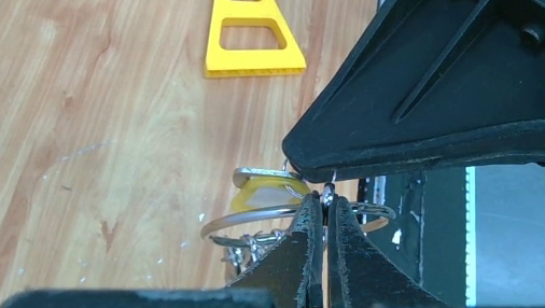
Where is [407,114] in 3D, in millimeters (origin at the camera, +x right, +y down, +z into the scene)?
(40, -12, 135)

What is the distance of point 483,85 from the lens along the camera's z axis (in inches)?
5.01

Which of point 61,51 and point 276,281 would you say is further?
point 61,51

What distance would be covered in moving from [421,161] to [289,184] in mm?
48

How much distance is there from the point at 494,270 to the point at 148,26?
0.414m

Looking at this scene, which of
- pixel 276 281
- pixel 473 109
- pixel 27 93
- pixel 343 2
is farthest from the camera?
pixel 343 2

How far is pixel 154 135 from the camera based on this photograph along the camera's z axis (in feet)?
1.331

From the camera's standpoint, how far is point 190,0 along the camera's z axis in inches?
17.93

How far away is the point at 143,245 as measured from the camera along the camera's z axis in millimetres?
377

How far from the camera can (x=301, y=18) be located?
1.594 feet

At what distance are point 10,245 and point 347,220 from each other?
314 mm

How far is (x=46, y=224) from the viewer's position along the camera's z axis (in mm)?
363

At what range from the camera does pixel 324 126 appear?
145mm

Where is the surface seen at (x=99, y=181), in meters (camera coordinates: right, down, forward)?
(-0.133, 0.021, 0.383)

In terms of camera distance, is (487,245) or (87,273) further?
(487,245)

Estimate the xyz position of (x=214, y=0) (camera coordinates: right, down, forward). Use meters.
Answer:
(-0.055, -0.150, 0.461)

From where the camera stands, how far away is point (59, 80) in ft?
1.307

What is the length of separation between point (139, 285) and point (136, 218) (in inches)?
2.04

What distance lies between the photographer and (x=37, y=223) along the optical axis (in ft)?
1.187

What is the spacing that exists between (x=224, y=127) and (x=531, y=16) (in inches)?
12.92

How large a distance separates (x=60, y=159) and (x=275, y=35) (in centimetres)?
22.2

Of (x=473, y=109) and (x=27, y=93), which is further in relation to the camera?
(x=27, y=93)

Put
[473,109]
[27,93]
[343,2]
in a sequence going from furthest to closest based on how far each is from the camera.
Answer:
[343,2]
[27,93]
[473,109]
